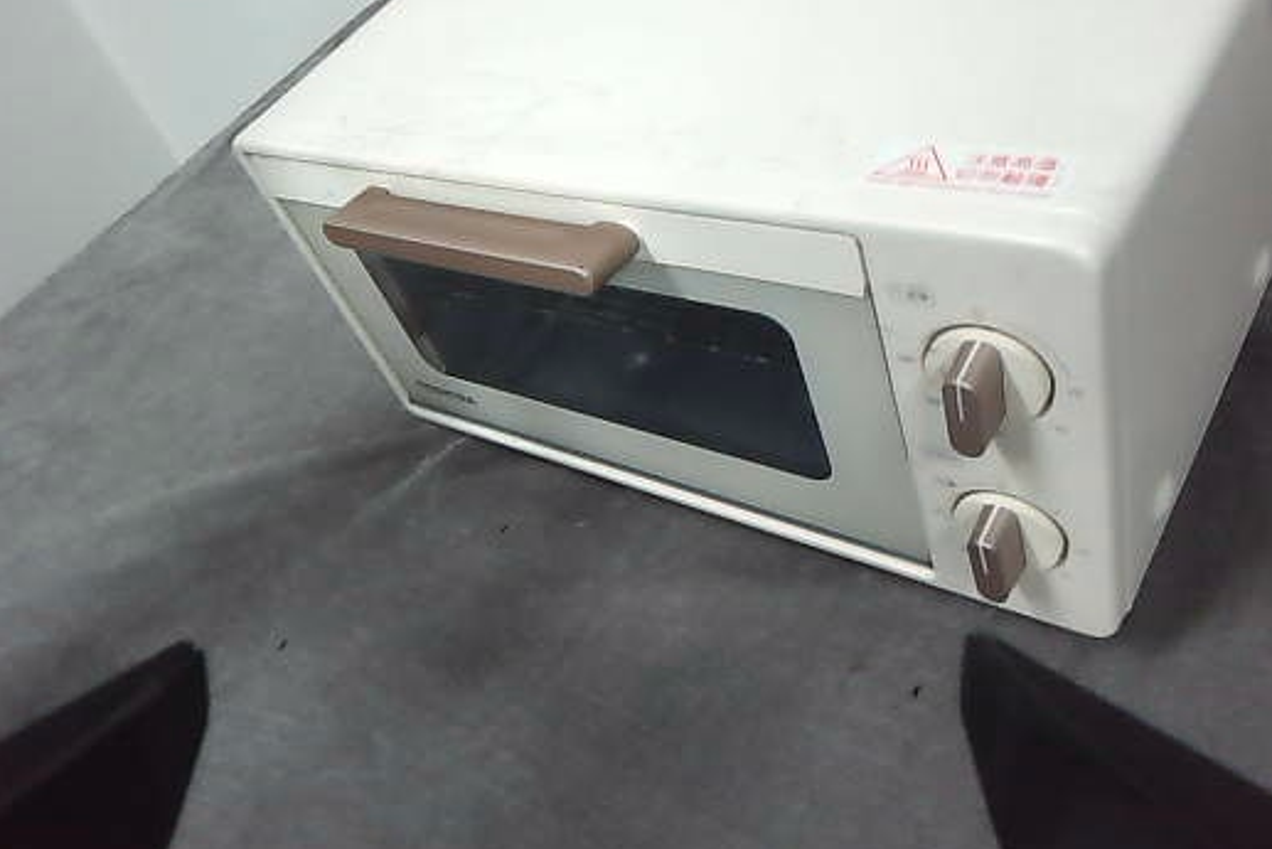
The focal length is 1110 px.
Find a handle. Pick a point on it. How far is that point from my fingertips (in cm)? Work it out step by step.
Where the fingertips would meet: at (592, 674), depth ≈ 12.3 cm
Handle: at (559, 257), depth ≈ 36.7 cm
Forward = object depth − fingertip depth = 36.7 − 12.3 = 24.4 cm
Right of the fingertips ≈ -0.9 cm
Down from the fingertips ≈ -8.0 cm
Straight-line distance = √(forward² + right² + down²) = √(24.4² + (-0.9)² + (-8.0)²) = 25.7 cm
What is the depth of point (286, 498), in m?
0.623
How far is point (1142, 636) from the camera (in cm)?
40.9
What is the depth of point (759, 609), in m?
0.471
